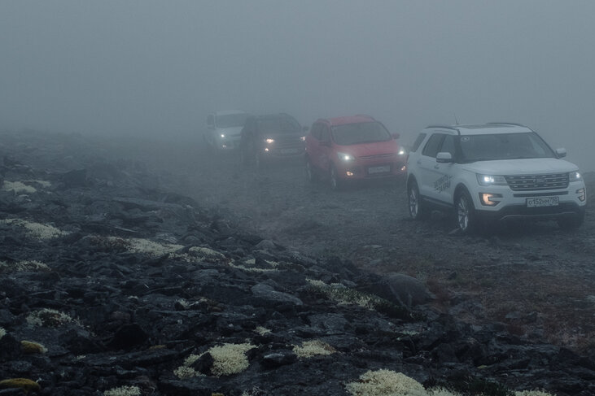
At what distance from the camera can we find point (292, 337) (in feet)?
28.3

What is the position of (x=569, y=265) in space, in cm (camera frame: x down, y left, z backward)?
(123, -495, -1367)

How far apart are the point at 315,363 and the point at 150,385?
170cm

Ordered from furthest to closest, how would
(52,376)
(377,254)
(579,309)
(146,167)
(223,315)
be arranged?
(146,167), (377,254), (579,309), (223,315), (52,376)

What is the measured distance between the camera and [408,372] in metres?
7.59

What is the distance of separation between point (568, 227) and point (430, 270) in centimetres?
441

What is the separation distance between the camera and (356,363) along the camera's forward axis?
305 inches

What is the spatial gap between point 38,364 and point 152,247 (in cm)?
655

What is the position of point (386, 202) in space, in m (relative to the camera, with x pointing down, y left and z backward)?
(0.15, -2.59, -22.09)

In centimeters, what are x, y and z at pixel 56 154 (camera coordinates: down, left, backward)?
(-196, 1085, -3440)

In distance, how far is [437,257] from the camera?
590 inches

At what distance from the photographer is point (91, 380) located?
22.4ft

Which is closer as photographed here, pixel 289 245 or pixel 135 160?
pixel 289 245

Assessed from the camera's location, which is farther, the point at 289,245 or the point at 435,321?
the point at 289,245

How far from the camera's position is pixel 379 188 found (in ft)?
80.9

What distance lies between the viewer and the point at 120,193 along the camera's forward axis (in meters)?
21.4

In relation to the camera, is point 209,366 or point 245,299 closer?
point 209,366

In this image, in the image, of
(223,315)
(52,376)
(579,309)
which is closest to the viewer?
(52,376)

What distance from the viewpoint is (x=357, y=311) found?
10351 millimetres

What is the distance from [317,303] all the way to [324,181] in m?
15.5

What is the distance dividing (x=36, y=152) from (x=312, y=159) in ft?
47.9

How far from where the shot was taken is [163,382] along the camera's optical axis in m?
6.97

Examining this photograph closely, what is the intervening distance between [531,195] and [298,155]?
16.8 metres
